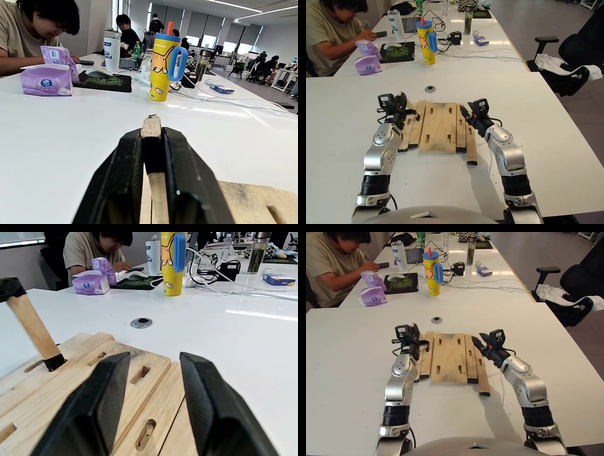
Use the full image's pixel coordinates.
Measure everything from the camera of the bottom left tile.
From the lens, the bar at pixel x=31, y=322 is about 0.185 metres away.
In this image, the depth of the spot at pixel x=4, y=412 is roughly 0.163 metres.
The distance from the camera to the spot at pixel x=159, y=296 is 0.536 metres.
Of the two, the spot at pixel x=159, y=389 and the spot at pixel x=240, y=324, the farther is the spot at pixel x=240, y=324.
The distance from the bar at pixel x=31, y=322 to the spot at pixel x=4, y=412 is 0.113 metres.
